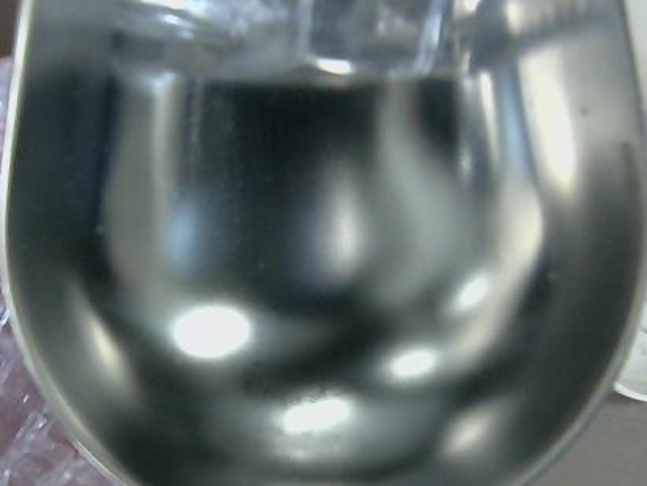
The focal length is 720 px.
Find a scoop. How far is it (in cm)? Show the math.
Pixel: (315, 278)
Endpoints: (18, 340), (632, 340)
Size in the image = 632 - 18 = 614 px
True size: about 9.8 cm
Depth = focal length * true size / size in the image = 720 * 9.8 / 614 = 11.5 cm
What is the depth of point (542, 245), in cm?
12.1
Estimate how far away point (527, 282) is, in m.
0.122
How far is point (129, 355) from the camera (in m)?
0.120
